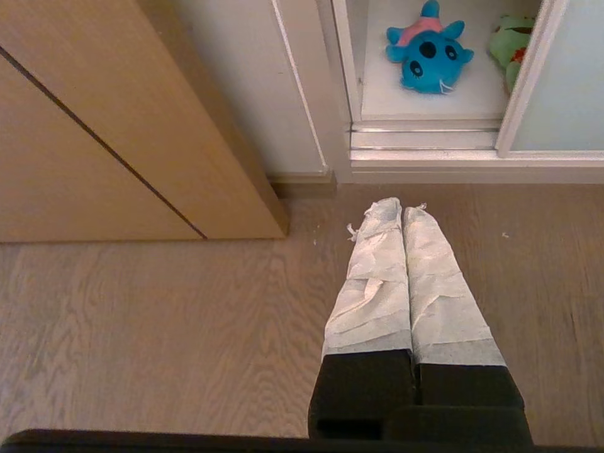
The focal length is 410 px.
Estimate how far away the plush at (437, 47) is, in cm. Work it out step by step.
Real span ≈ 15.6 cm
Opposite edges: (402, 72), (464, 28)
Span in the image = √((464 - 402)² + (72 - 28)²) = 76 px
Depth = focal length · real span / span in the image = 410 · 15.6 / 76 = 84.2 cm
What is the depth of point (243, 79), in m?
0.579
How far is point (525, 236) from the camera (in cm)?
78.8
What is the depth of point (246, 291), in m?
0.790
